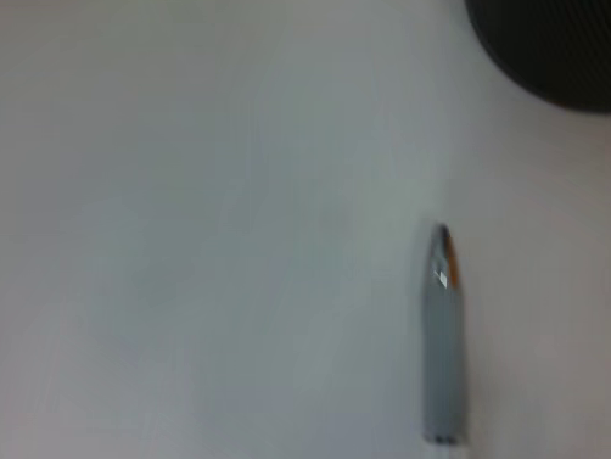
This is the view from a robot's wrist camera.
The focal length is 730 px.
**Question:** Camera distance of the spot at pixel <485, 200>? Reply in plain English.
**Answer:** That's 203 mm.

**Question:** Is it more than 400 mm from the camera to the spot at pixel <226, 168>? Write 1 for yes and 0 for no.
**Answer:** 0

**Question:** From where this photo was taken, how far away is the spot at pixel <214, 240>? Reply in plain English.
**Answer:** That's 212 mm.

**Question:** Give me the range from the camera to the spot at pixel <601, 381>. Reply in plain English.
**Answer:** 195 mm.

